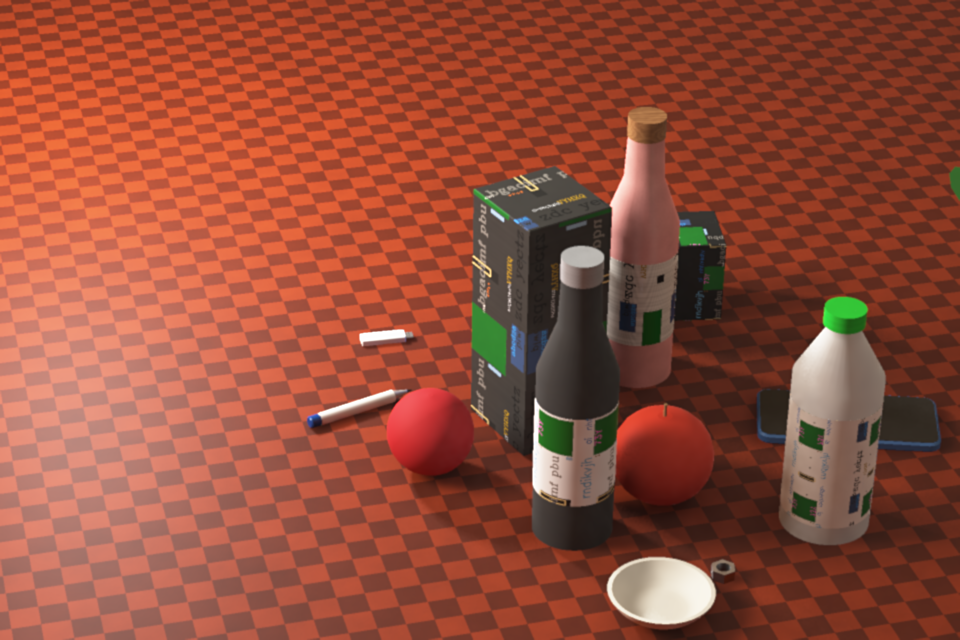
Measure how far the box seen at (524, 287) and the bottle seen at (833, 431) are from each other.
In the real scene, the box seen at (524, 287) and the bottle seen at (833, 431) are separated by 0.25 m, point to point.
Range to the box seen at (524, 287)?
Relative to the camera, the box seen at (524, 287) sits at a depth of 1.78 m.
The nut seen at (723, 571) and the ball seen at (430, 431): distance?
From the nut seen at (723, 571) to the ball seen at (430, 431) it is 0.24 m.
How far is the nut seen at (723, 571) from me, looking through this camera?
Looking through the camera, the nut seen at (723, 571) is about 1.73 m away.
